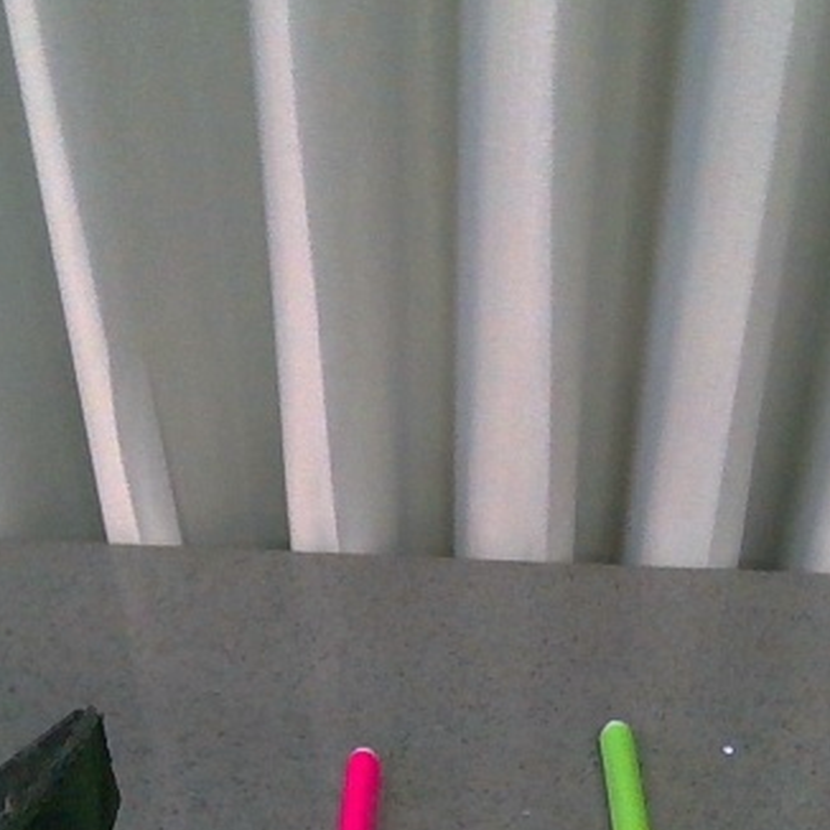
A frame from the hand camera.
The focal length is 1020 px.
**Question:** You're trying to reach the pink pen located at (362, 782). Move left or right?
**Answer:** Pretty sure it's left.

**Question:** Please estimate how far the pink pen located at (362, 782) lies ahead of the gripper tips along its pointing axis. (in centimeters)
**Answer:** Close to 25.5 cm.

